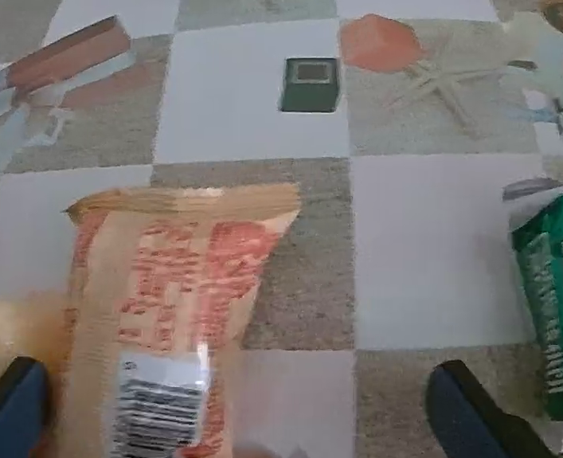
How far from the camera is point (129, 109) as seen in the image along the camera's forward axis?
0.174 meters

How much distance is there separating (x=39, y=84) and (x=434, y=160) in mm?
163

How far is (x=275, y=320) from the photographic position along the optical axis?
0.138 meters

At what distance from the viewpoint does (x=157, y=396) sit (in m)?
0.097

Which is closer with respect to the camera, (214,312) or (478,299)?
(214,312)

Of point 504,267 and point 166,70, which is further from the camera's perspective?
point 166,70

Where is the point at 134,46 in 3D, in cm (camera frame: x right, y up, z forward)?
(-6.0, 7.6, 18.7)

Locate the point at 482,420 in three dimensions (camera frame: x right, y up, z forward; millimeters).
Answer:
(39, -36, 82)

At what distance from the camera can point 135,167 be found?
6.43 inches

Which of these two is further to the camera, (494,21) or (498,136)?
(494,21)

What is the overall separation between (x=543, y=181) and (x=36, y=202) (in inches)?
6.98

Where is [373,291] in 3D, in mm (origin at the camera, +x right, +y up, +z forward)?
(26, -18, 138)

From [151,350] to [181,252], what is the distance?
23 mm

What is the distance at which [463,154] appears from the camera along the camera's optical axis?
0.152 metres

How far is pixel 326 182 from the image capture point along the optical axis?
153 millimetres

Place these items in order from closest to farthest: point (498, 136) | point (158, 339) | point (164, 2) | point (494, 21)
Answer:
point (158, 339), point (498, 136), point (494, 21), point (164, 2)

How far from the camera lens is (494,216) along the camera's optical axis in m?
0.143

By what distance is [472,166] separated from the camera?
150mm

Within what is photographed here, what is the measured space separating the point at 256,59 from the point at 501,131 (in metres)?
0.092

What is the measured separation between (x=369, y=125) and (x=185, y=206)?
71 millimetres

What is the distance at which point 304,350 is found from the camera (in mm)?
134

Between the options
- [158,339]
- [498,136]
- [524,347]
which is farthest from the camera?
[498,136]

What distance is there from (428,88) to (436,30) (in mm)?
31
